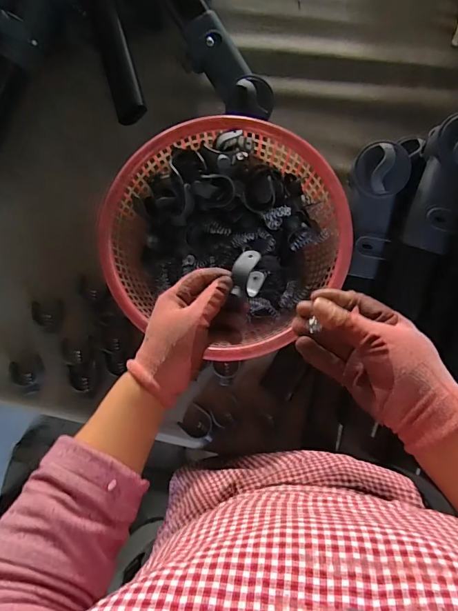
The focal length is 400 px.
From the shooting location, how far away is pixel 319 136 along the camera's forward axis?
595 millimetres

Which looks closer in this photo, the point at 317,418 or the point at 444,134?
the point at 444,134

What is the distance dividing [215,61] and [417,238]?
1.179 ft

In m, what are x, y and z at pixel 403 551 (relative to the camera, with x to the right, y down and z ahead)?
(0.083, 0.117, 0.191)

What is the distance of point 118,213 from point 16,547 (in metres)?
0.370

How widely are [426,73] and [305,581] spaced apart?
0.690 m

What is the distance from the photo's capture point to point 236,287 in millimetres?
396

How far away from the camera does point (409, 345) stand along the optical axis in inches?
12.17

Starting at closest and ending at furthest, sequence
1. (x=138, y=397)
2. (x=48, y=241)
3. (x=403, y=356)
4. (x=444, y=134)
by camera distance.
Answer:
(x=403, y=356), (x=138, y=397), (x=444, y=134), (x=48, y=241)

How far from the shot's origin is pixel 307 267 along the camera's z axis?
0.567m

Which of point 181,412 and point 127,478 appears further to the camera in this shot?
point 181,412

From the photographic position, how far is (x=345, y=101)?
598 mm

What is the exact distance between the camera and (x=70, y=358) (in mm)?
568

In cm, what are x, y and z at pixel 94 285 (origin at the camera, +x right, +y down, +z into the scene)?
(-19.6, -2.9, 58.1)

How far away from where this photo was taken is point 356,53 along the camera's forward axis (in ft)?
1.998

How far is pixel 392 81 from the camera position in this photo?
24.25 inches

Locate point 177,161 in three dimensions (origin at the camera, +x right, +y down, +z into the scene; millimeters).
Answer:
(-68, -190, 528)

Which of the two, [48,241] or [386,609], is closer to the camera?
[386,609]

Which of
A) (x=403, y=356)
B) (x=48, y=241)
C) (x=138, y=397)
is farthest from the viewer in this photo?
(x=48, y=241)

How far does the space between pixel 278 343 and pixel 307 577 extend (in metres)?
0.296

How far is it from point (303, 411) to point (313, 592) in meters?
0.360

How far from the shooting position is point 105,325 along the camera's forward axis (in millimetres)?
578

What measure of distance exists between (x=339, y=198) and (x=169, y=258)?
0.789 ft
